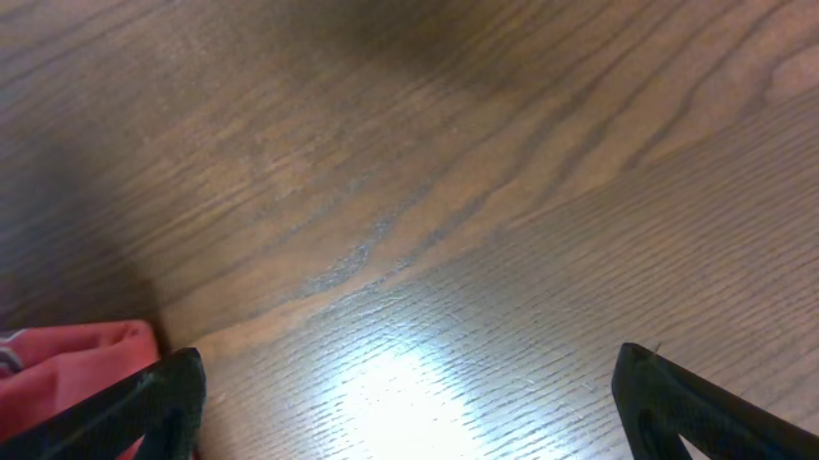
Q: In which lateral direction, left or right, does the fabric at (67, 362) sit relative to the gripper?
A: Left
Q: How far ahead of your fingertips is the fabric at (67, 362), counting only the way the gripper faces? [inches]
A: 3.9 in
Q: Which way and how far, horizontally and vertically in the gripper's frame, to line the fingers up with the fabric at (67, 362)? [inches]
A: Left 7.3 in, then down 3.5 in
